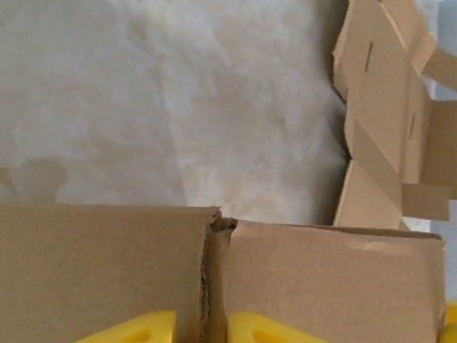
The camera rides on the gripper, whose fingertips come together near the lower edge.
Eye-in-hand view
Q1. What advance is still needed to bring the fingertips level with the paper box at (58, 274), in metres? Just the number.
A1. 0.030

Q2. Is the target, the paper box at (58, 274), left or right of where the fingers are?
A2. left

